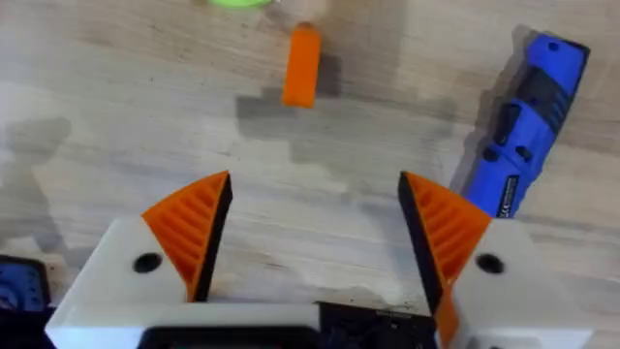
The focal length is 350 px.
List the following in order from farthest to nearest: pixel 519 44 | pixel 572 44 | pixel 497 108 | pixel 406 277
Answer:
pixel 406 277
pixel 497 108
pixel 519 44
pixel 572 44

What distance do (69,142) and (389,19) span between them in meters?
0.300

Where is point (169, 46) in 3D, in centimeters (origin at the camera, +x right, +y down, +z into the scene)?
(-11.7, -9.9, 28.5)

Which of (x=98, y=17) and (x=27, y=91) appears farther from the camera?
(x=27, y=91)

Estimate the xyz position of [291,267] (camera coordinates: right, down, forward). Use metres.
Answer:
(-0.026, 0.109, 0.395)

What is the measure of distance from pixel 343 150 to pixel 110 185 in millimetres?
226

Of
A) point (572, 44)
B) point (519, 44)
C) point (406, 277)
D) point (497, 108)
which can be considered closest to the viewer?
point (572, 44)

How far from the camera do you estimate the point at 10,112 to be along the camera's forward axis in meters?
0.307

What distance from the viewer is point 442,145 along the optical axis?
33.0 centimetres

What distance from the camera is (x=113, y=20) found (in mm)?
275

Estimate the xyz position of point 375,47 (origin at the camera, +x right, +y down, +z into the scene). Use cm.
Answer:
(5.0, -9.9, 28.9)

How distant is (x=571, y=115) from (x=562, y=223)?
0.406ft

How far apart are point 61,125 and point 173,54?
0.125 m

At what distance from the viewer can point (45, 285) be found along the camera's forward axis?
39.4 centimetres

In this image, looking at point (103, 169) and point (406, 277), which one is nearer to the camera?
point (103, 169)

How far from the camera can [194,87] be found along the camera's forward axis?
300 mm

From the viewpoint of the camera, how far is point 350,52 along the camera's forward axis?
29.0 centimetres

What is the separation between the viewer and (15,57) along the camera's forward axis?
0.286 m

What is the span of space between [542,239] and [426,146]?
0.183 m

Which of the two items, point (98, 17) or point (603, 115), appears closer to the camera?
point (98, 17)

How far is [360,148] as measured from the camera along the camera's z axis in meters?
0.330

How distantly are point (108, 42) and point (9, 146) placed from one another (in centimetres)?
14.5

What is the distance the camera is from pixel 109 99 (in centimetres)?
30.3
